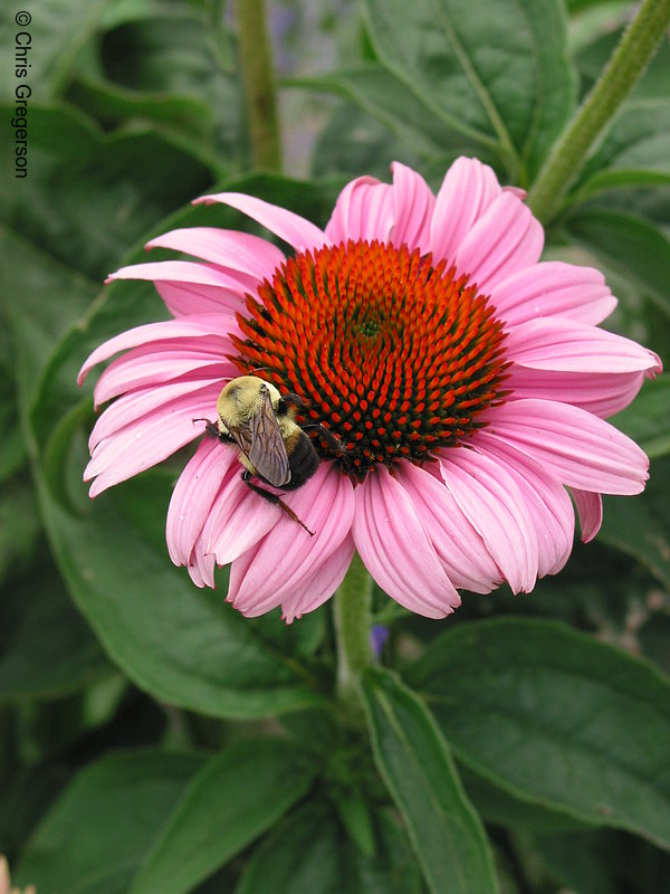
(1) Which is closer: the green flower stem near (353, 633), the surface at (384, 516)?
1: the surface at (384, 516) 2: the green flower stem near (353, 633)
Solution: 1: the surface at (384, 516)
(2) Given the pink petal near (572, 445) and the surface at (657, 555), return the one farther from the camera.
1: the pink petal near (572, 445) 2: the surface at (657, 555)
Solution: 2: the surface at (657, 555)
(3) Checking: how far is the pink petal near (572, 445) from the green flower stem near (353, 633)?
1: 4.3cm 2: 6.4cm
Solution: 2: 6.4cm
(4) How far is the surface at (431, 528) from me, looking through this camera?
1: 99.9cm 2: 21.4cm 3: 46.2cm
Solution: 2: 21.4cm
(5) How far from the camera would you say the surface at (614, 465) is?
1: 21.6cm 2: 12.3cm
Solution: 1: 21.6cm
